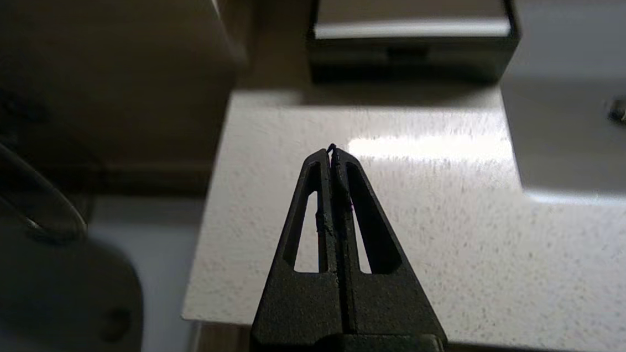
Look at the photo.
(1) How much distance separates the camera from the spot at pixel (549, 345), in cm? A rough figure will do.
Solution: 28
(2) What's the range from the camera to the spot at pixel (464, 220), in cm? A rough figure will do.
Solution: 34
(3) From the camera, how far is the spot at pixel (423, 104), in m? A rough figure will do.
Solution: 0.41
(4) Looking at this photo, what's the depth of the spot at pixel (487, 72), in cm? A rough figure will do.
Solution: 40
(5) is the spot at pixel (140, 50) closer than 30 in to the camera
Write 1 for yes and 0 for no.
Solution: 1
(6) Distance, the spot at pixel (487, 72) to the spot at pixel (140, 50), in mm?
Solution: 416
